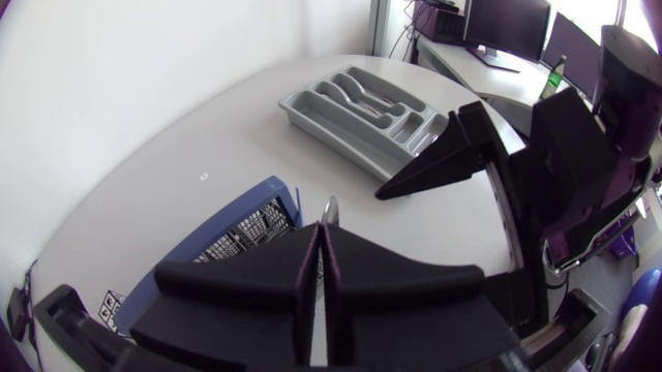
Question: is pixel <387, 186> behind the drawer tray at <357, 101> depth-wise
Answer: No.

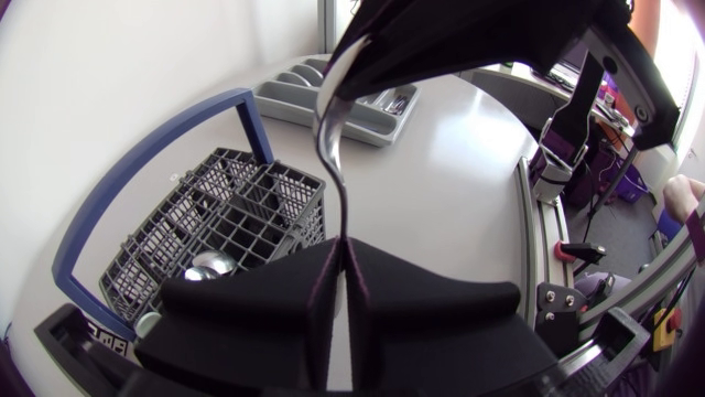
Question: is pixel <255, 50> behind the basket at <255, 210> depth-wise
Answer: Yes.

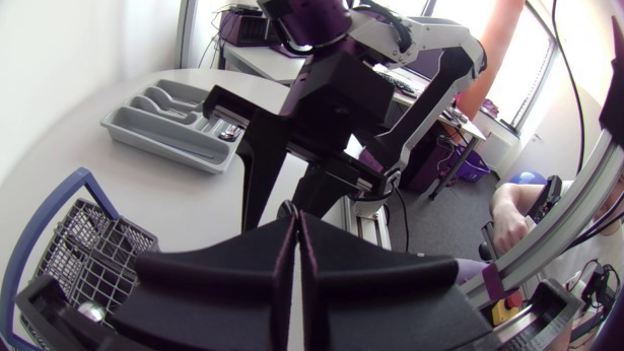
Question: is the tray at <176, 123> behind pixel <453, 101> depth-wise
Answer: No.

